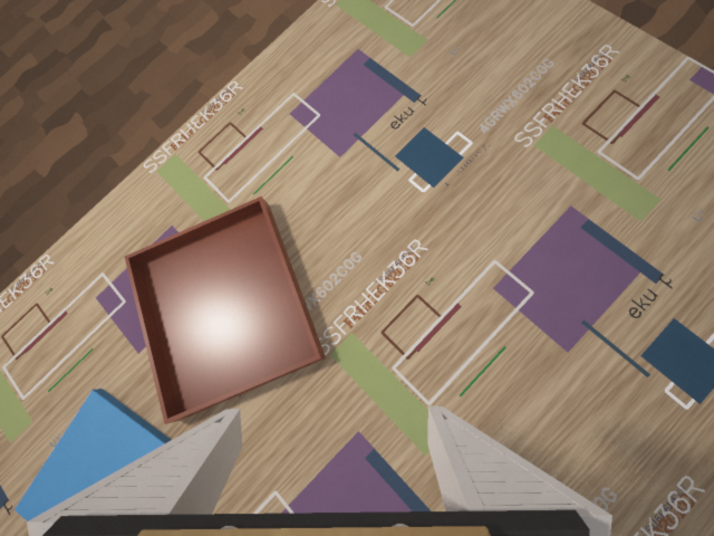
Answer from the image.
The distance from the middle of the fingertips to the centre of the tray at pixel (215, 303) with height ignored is 14 cm.
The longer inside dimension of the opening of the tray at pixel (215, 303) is 13 cm.
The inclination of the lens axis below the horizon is 74 degrees.
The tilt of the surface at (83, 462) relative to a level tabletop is 0 degrees.
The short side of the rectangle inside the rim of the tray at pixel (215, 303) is 12 cm.
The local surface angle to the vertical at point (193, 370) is 90 degrees.
